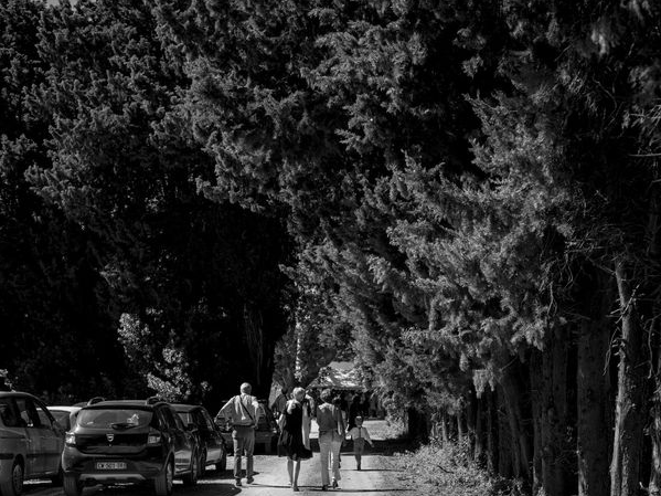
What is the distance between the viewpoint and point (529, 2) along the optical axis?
10.7m

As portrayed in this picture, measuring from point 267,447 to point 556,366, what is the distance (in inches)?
830

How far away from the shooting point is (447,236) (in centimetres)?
1341

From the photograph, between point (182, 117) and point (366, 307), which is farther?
point (182, 117)

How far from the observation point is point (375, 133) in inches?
581

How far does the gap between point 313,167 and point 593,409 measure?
22.6ft

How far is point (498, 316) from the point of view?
1215cm

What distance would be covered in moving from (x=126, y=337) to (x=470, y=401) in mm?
16377

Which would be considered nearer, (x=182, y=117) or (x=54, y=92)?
(x=182, y=117)

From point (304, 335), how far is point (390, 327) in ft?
122

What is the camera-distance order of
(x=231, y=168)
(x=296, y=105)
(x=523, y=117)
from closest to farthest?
(x=523, y=117) → (x=296, y=105) → (x=231, y=168)

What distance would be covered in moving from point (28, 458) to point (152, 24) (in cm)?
2022

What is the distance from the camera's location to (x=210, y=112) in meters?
17.8

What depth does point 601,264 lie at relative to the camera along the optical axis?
11.4 metres

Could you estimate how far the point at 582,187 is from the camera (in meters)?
10.4

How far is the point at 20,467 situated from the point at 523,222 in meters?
10.1

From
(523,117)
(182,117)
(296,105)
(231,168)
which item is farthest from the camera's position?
(182,117)

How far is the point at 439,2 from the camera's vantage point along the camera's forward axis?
12.7 m

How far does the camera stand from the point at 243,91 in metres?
17.5

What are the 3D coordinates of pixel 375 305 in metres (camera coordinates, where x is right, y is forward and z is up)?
(0.84, 19.58, -1.06)

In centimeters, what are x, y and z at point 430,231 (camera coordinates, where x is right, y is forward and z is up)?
(128, 1352, 21)

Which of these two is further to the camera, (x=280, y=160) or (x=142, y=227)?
(x=142, y=227)

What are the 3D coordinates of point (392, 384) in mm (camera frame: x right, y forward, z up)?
(1128, 19356, -2497)
